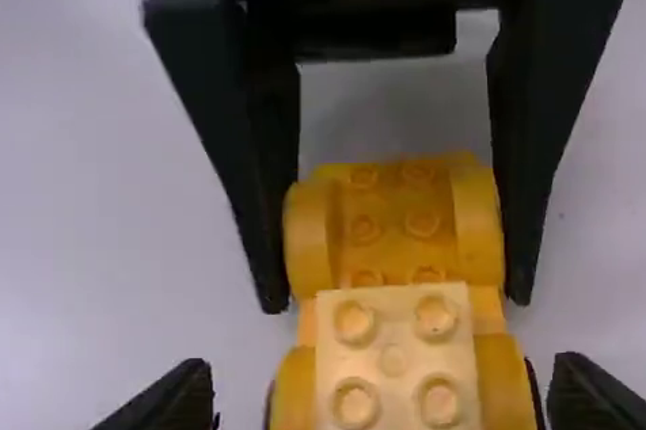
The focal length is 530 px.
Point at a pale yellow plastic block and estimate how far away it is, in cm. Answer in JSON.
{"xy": [398, 407], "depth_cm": 10.6}
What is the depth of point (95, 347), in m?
0.162
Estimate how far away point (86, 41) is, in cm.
23.6
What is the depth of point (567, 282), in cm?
15.5
